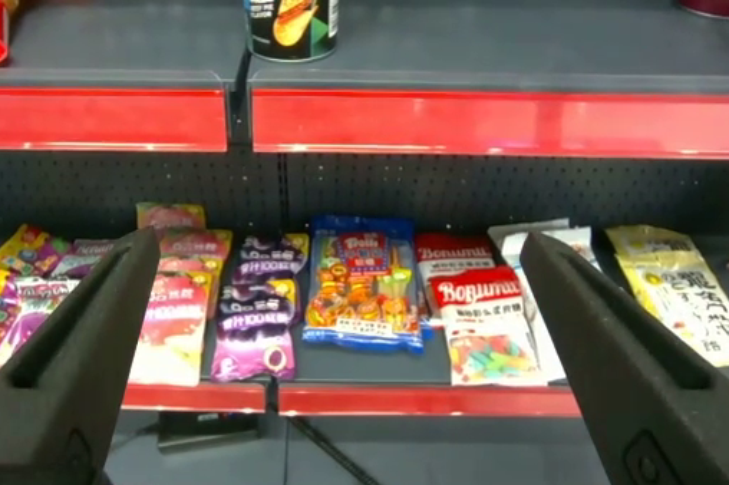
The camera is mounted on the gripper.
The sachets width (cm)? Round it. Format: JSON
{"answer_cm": 15}
